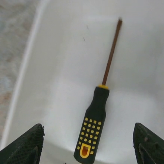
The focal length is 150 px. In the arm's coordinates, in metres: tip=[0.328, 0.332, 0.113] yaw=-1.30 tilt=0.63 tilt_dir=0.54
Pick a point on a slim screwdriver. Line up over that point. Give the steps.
Slim screwdriver: at (102, 89)
Going straight down, the gripper lands at: (100, 117)
Error right in the picture ≈ 0.003 m
Error up in the picture ≈ 0.032 m
Picture right, in the arm's axes = (cos(yaw), sin(yaw)) = (cos(-1.30), sin(-1.30)) = (0.267, -0.964)
Picture up, in the arm's axes = (-sin(yaw), cos(yaw)) = (0.964, 0.267)
Move = error right · picture right + error up · picture up = 0.003 · (0.267, -0.964) + 0.032 · (0.964, 0.267) = (0.032, 0.006) m
Target = tip + move = (0.328, 0.332) + (0.032, 0.006) = (0.360, 0.338) m
Length of the move = √(0.032² + 0.006²) = 0.033 m
Lined up before the move (within 0.02 m)? 0.033 ≥ 0.02, so no
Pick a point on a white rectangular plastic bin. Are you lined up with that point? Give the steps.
White rectangular plastic bin: at (69, 63)
Going straight down, the gripper lands at: (100, 117)
Error right in the picture ≈ -0.046 m
Error up in the picture ≈ 0.073 m
Picture right, in the arm's axes = (cos(yaw), sin(yaw)) = (cos(-1.30), sin(-1.30)) = (0.267, -0.964)
Picture up, in the arm's axes = (-sin(yaw), cos(yaw)) = (0.964, 0.267)
Move = error right · picture right + error up · picture up = -0.046 · (0.267, -0.964) + 0.073 · (0.964, 0.267) = (0.058, 0.064) m
Target = tip + move = (0.328, 0.332) + (0.058, 0.064) = (0.386, 0.396) m
Length of the move = √(0.058² + 0.064²) = 0.086 m
Lined up (within 0.02 m)? 0.086 ≥ 0.02, so no
